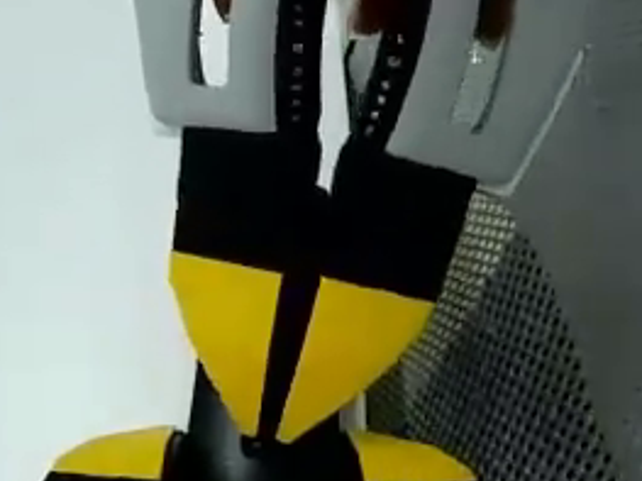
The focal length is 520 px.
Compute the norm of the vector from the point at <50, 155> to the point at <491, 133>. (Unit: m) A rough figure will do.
around 0.19 m
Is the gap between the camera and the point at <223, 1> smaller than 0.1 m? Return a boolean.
true
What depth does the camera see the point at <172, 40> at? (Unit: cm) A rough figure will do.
around 7 cm
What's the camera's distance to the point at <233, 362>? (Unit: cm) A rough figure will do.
around 9 cm
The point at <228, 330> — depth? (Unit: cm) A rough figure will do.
around 9 cm
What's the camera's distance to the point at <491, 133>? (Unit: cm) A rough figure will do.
around 8 cm
